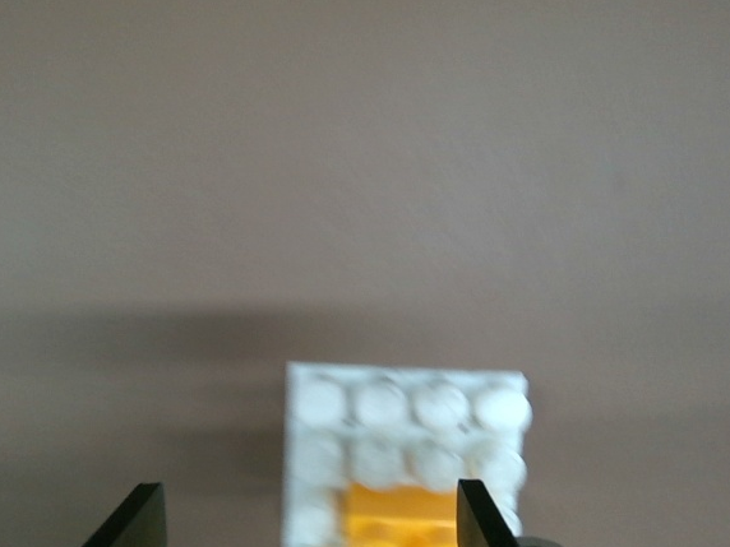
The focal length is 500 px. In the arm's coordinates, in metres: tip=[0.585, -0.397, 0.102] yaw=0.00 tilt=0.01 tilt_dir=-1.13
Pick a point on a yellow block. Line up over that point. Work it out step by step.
Yellow block: at (406, 543)
Going straight down, the gripper lands at: (324, 398)
Gap right in the picture ≈ 0.039 m
Gap up in the picture ≈ -0.059 m
Picture right, in the arm's axes = (cos(yaw), sin(yaw)) = (cos(0.00), sin(0.00)) = (1.000, 0.000)
Picture up, in the arm's axes = (-sin(yaw), cos(yaw)) = (0.000, 1.000)
Move = gap right × picture right + gap up × picture up = 0.039 × (1.000, 0.000) + (-0.059) × (0.000, 1.000) = (0.039, -0.059) m
Goal = tip + move = (0.585, -0.397) + (0.039, -0.059) = (0.624, -0.456) m
Length of the move = √(0.039² + (-0.059)²) = 0.071 m
Lined up before the move (within 0.02 m)? 0.071 ≥ 0.02, so no
